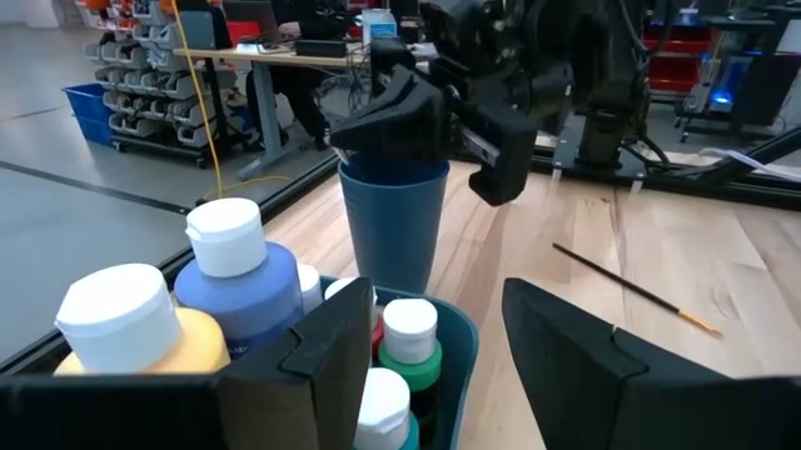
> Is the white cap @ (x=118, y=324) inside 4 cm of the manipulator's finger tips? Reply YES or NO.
NO
